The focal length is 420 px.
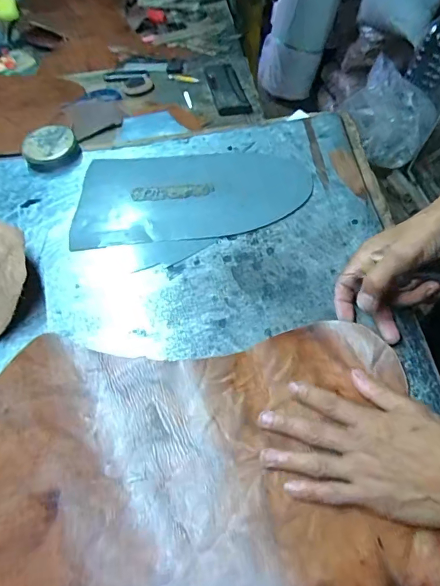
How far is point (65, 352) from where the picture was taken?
42.9 centimetres

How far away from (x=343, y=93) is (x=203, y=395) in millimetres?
1927

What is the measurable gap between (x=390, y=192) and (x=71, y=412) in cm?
167.6

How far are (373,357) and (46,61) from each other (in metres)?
0.84

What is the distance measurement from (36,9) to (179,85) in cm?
43.1

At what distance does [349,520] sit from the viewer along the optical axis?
331 millimetres

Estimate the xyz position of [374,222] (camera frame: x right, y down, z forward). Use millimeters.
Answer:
(186, -85, 498)

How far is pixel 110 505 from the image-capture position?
347 mm

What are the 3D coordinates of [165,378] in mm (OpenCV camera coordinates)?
(-54, 84, 407)

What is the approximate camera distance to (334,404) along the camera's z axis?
1.198 ft

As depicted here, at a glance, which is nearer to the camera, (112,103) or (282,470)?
(282,470)

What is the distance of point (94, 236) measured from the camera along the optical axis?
0.53 metres

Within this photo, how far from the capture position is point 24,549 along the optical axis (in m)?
0.33

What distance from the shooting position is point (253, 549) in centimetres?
32.5

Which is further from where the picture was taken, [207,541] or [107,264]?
[107,264]

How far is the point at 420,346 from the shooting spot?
407 mm

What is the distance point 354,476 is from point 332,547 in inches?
2.16

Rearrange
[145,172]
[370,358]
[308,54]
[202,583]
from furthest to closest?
1. [308,54]
2. [145,172]
3. [370,358]
4. [202,583]

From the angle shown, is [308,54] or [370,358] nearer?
[370,358]

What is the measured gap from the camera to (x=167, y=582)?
0.32 metres

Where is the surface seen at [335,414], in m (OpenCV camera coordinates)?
(0.102, 0.107, 0.366)

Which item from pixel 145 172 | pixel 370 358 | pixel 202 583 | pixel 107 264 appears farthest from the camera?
pixel 145 172

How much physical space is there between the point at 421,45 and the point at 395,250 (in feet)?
5.34
